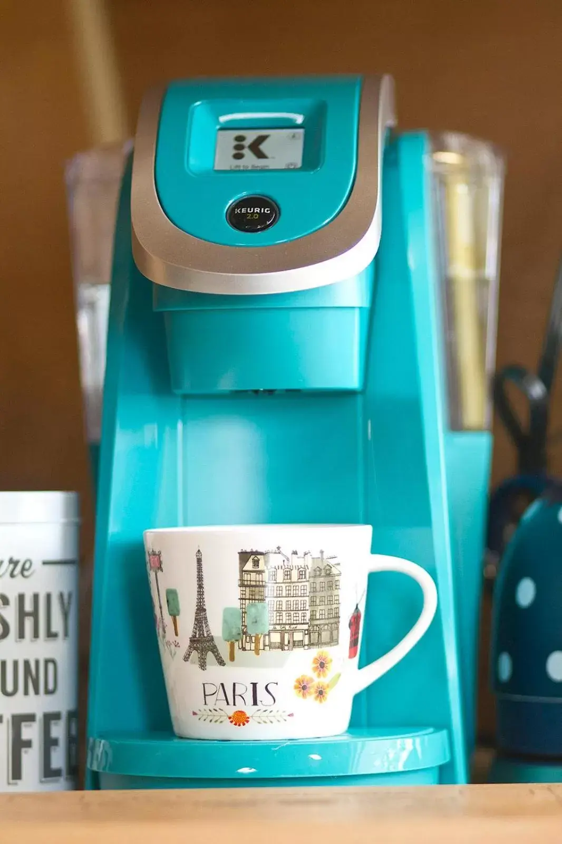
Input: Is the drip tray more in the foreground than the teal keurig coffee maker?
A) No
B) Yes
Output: B)
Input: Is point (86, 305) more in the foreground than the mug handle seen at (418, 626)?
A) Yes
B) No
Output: B)
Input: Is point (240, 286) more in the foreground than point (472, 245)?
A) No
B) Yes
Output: B)
